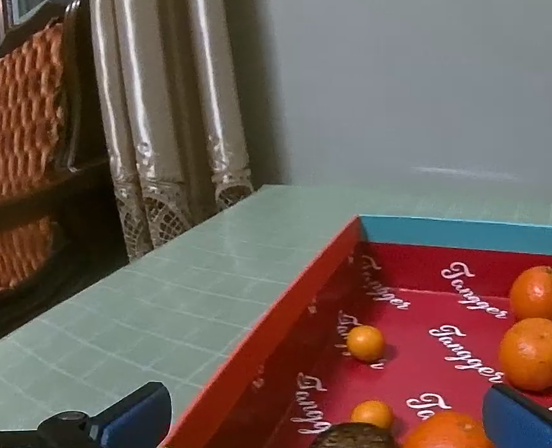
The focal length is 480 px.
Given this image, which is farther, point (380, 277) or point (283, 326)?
point (380, 277)

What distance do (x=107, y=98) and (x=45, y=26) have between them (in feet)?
1.232

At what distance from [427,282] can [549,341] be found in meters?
0.130

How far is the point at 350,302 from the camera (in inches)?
12.90

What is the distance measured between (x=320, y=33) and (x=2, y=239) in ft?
2.500

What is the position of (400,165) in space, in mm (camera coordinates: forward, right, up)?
(634, 167, 82)

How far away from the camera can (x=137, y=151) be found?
2.180ft

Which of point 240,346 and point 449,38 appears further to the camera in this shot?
point 449,38

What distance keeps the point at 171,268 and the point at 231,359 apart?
0.872ft

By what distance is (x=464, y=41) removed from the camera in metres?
0.530

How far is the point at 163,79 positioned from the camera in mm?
657

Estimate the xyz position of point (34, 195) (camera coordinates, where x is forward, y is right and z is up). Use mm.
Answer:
(654, -362, 50)

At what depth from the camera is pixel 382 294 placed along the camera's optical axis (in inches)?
13.47

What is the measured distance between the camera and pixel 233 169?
0.710 metres

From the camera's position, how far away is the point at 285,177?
75.5 cm

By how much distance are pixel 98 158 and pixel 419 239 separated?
2.027ft

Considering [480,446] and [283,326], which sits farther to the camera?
[283,326]

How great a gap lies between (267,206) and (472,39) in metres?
0.331

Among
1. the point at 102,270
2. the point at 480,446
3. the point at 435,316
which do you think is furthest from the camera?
the point at 102,270

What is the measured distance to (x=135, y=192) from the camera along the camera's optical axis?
2.286 feet

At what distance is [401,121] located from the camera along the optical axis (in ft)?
2.011

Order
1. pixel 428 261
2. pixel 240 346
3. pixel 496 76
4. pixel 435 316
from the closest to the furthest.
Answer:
1. pixel 240 346
2. pixel 435 316
3. pixel 428 261
4. pixel 496 76

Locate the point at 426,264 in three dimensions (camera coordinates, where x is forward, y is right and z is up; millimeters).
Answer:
(330, 107, -28)
